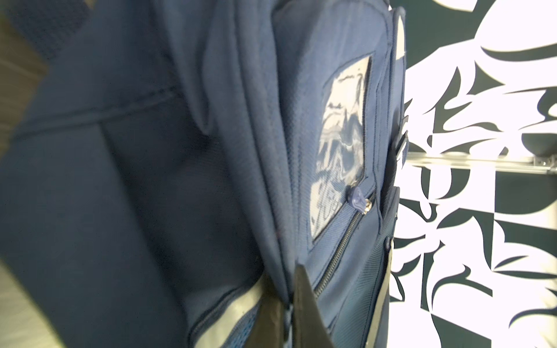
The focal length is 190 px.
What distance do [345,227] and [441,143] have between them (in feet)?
2.270

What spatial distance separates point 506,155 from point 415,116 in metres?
0.337

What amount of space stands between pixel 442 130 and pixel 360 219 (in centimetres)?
59.3

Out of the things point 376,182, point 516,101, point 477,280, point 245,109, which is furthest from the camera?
point 477,280

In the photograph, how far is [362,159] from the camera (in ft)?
0.547

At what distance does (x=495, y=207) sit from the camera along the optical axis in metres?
0.606

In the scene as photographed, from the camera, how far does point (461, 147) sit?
2.099 feet

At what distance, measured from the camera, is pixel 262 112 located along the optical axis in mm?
60

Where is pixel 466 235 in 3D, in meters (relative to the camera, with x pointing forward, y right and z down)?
(0.623, 0.579, 0.206)

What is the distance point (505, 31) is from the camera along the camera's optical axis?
0.305 meters

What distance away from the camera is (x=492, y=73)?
1.235ft

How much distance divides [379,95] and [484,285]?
74.4 centimetres

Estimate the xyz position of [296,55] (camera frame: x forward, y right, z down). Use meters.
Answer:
(0.066, 0.004, -0.035)

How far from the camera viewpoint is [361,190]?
17.1cm

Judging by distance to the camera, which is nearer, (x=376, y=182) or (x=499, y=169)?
(x=376, y=182)

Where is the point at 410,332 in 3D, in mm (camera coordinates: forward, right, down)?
(630, 404, 501)

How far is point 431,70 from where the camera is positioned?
1.330ft

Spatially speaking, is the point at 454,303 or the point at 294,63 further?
the point at 454,303

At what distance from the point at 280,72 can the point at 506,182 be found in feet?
2.902

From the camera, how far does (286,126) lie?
0.067m

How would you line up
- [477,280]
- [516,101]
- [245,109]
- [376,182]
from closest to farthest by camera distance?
[245,109]
[376,182]
[516,101]
[477,280]
